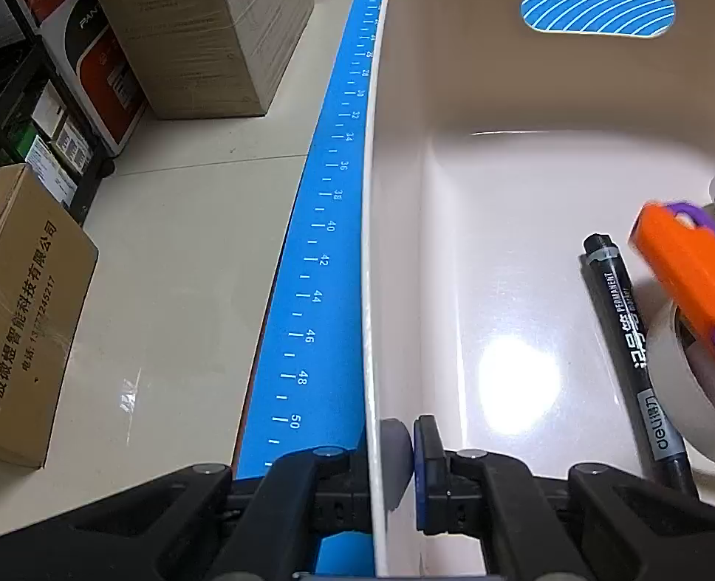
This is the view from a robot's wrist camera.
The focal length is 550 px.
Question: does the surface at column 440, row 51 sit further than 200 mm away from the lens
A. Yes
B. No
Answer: A.

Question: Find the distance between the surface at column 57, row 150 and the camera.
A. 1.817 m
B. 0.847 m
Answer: B.

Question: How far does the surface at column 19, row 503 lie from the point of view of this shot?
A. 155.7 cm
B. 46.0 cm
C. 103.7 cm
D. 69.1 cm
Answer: D.

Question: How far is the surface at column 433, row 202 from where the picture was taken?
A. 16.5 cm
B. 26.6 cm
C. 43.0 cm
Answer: B.

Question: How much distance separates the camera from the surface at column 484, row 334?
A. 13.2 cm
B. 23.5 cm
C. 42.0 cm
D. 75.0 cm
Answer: B.

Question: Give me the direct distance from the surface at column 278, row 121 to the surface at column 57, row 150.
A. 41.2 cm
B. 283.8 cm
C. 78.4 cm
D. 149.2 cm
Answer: A.

